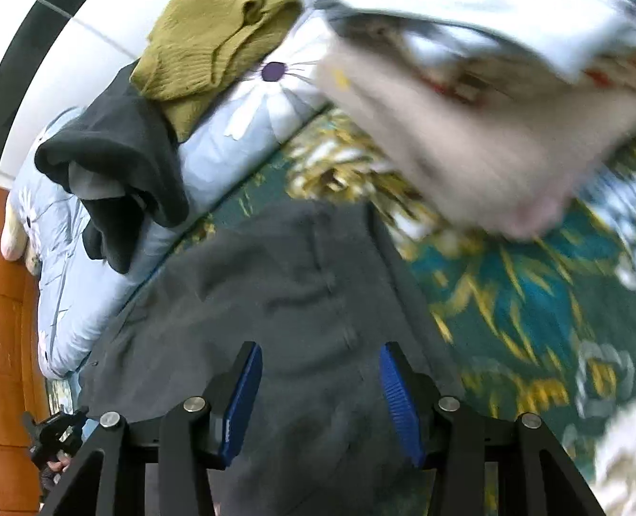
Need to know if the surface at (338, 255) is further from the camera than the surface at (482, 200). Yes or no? Yes.
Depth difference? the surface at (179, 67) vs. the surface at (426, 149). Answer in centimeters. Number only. 15.9
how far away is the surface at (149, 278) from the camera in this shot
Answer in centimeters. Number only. 39.0
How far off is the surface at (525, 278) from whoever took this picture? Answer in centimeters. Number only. 16.8
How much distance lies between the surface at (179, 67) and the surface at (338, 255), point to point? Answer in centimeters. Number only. 31.3
